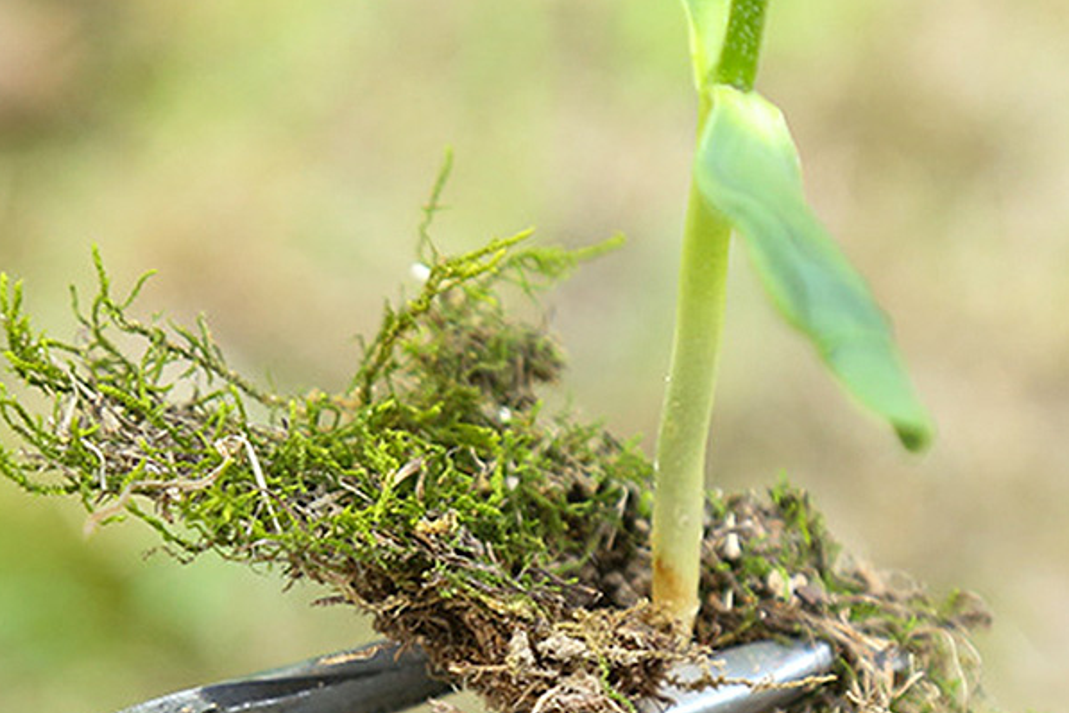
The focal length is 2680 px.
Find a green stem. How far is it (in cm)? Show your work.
Position in the image: (690, 414)
Edge pixels: (672, 622), (693, 181)
Apparent size = sqrt((693 - 672)^2 + (622 - 181)^2) = 441 px
Actual size ≈ 3.9 cm
Distance from the camera = focal length * actual size / apparent size = 2680 * 3.9 / 441 = 23.7 cm
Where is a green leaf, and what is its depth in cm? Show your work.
Position in the image: (801, 255)
Edge pixels: (708, 97), (919, 448)
Apparent size = sqrt((919 - 708)^2 + (448 - 97)^2) = 410 px
Actual size ≈ 3.1 cm
Distance from the camera = focal length * actual size / apparent size = 2680 * 3.1 / 410 = 20.3 cm
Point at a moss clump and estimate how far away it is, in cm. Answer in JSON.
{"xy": [530, 597], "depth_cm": 24.3}
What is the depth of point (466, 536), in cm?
24.2
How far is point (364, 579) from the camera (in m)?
0.245
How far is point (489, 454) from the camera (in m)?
0.251
